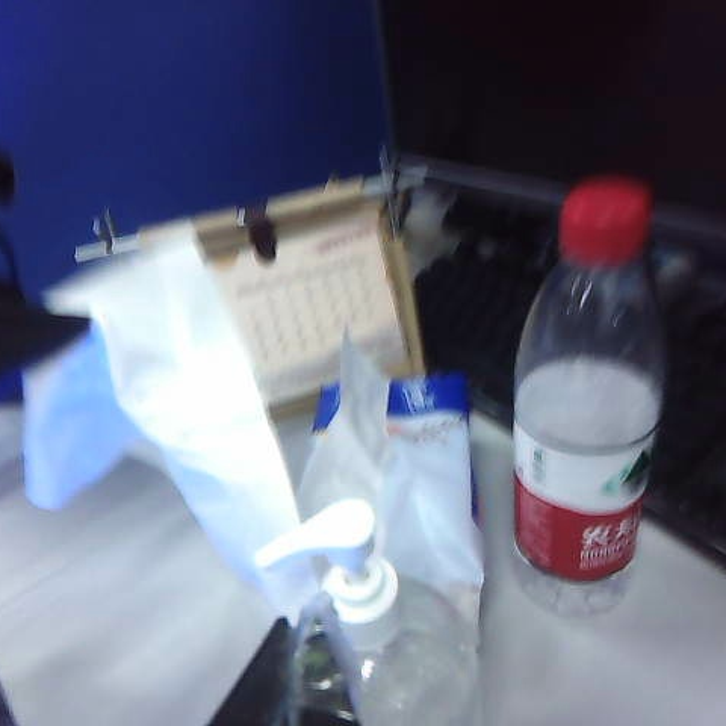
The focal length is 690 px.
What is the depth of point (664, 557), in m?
0.398
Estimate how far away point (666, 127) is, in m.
0.375
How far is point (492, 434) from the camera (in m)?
0.494
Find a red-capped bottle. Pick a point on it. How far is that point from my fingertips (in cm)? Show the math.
Where the fingertips would meet: at (296, 628), depth ~ 9.6 cm
Red-capped bottle: at (589, 374), depth ~ 28.0 cm
Forward = object depth - fingertip depth = 28.0 - 9.6 = 18.4 cm
Right of the fingertips ~ 10.2 cm
Down from the fingertips ~ -3.2 cm
Distance = sqrt(forward**2 + right**2 + down**2) = sqrt(18.4**2 + 10.2**2 + (-3.2)**2) = 21.3 cm
